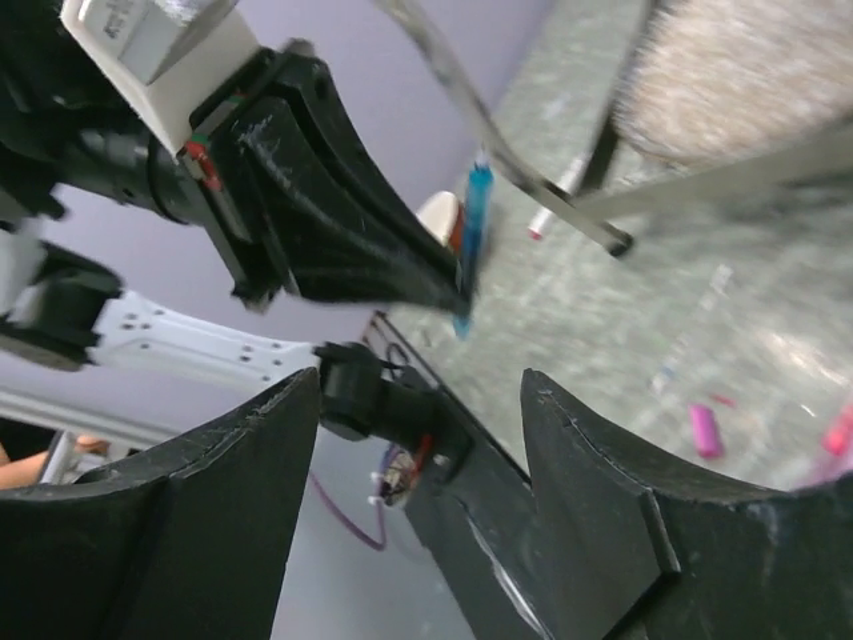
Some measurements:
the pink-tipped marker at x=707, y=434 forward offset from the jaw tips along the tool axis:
7 cm
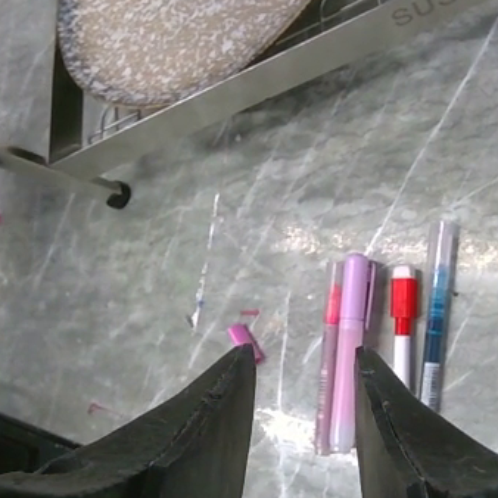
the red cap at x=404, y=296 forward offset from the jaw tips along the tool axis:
13 cm
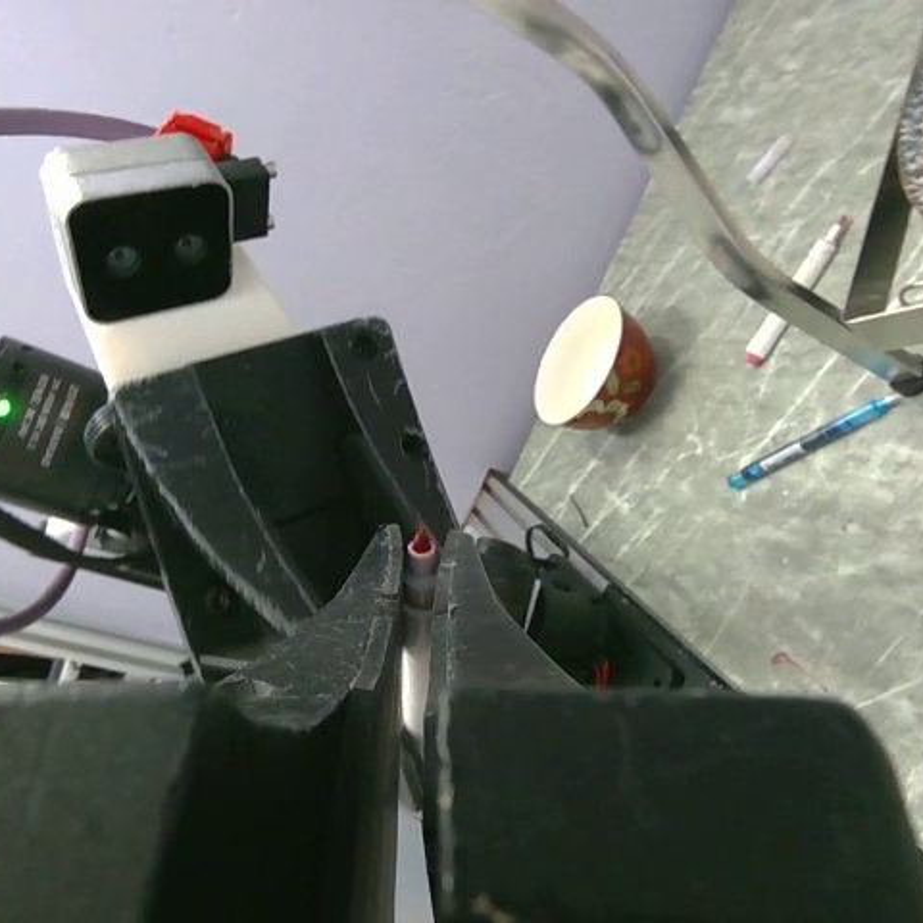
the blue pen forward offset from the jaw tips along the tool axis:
22 cm
